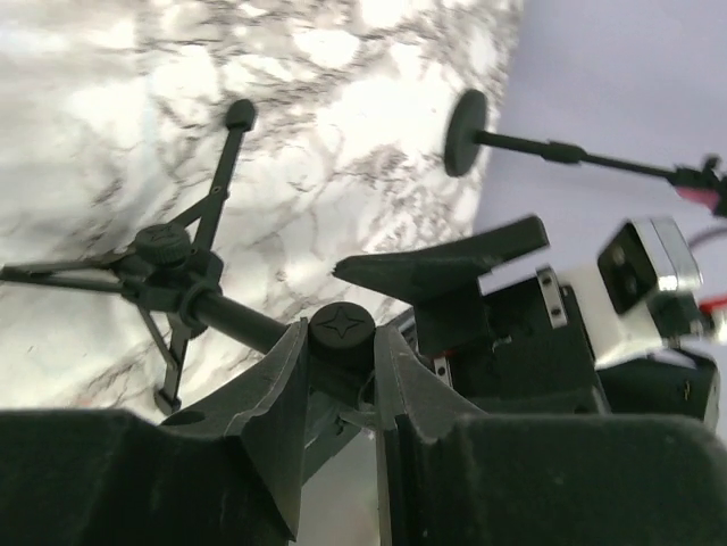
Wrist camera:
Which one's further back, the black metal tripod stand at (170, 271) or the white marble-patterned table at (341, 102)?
the white marble-patterned table
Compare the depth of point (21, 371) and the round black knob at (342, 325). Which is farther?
point (21, 371)
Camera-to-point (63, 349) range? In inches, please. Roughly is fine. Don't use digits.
nine inches
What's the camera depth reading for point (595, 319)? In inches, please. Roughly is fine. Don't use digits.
ten inches
